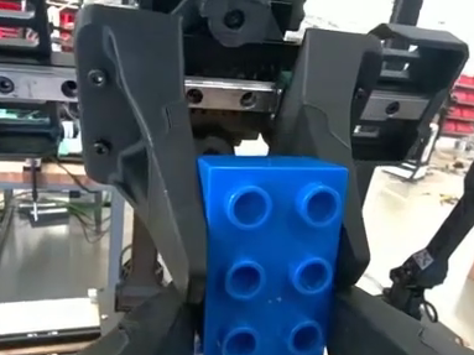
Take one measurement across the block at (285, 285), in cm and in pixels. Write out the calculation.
Real size ≈ 3.1 cm
Edges: (207, 287), (334, 285)
Size in the image = √((334 - 207)² + (287 - 285)²) = 127 px
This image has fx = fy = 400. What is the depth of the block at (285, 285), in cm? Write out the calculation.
Depth = focal length · real size / size in the image = 400 · 3.1 / 127 = 9.8 cm
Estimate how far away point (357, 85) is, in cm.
13.7
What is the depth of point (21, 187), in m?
1.54
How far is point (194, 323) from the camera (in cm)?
10.0
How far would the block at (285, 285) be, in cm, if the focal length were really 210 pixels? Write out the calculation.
Depth = focal length · real size / size in the image = 210 · 3.1 / 127 = 5.1 cm
